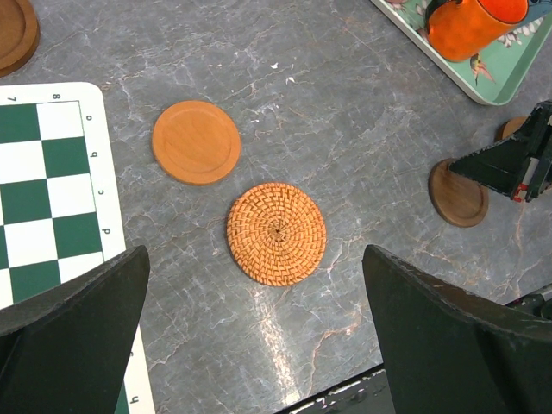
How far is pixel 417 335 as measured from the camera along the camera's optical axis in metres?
0.100

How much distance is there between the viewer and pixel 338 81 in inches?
18.16

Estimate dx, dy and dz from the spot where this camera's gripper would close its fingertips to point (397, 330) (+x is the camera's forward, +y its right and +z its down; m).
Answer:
(-0.034, 0.045, 0.019)

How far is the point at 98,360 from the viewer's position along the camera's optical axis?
100 millimetres

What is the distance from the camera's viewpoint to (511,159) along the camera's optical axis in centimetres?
41.2

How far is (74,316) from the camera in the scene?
8.7 centimetres

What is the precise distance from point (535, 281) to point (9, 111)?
628mm

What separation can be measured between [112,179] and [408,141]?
0.350 meters

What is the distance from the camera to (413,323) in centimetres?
10.3

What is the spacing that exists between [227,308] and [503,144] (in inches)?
13.46

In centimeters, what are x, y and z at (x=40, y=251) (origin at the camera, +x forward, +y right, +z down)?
(31.0, -20.3, 3.8)

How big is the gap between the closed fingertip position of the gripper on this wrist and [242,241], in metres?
0.222

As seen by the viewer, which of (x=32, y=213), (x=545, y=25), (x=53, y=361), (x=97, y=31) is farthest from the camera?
(x=545, y=25)

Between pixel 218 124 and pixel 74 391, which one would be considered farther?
pixel 218 124

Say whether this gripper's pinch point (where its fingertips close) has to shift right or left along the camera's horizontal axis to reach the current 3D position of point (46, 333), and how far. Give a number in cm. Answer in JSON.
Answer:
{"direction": "left", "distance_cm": 3.9}

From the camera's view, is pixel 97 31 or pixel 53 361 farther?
pixel 97 31

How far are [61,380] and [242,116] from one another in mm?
353

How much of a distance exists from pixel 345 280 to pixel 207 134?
0.212m

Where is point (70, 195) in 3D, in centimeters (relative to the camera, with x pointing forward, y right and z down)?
(32.9, -18.6, -1.1)

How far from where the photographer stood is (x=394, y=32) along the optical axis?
0.512 metres

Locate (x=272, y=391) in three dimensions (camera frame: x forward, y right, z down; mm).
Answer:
(351, -4, 174)

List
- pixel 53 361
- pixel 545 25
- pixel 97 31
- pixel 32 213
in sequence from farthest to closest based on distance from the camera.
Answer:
pixel 545 25 > pixel 97 31 > pixel 32 213 > pixel 53 361

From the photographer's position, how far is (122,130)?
1.178 ft

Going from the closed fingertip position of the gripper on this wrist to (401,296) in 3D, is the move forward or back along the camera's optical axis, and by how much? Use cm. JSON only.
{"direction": "back", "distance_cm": 3.8}

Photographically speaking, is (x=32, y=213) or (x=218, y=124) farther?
(x=218, y=124)

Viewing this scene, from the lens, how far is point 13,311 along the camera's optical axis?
82 mm

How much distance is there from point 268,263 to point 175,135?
158mm
